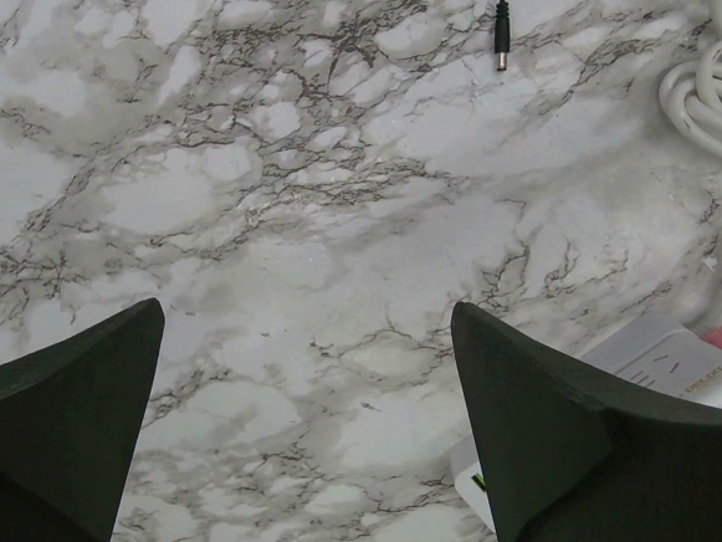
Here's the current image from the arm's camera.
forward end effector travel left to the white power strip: 4.1 cm
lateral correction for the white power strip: Right
